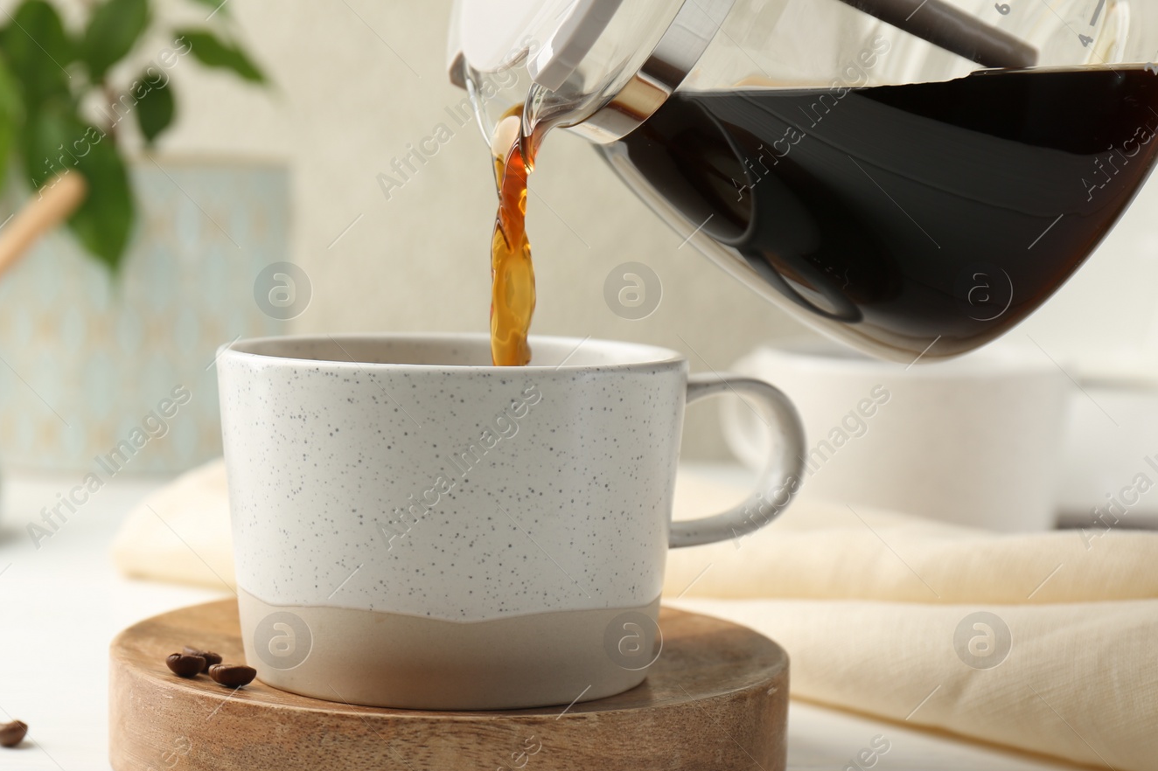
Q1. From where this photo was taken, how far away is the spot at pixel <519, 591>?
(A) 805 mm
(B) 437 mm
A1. (B) 437 mm

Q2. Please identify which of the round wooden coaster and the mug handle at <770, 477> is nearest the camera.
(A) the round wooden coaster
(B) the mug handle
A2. (A) the round wooden coaster

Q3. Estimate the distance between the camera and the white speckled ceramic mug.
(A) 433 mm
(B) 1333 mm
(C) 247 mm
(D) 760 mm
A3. (A) 433 mm

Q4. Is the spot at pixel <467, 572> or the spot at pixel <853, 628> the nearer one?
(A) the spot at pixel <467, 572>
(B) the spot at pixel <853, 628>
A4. (A) the spot at pixel <467, 572>

